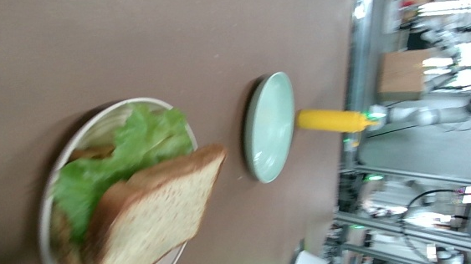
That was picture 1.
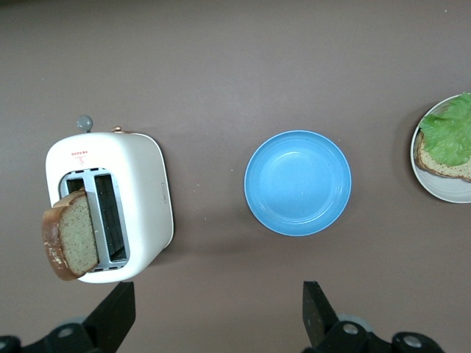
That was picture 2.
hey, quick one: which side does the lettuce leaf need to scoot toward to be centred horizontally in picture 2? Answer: left
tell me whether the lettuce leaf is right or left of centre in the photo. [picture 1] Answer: left
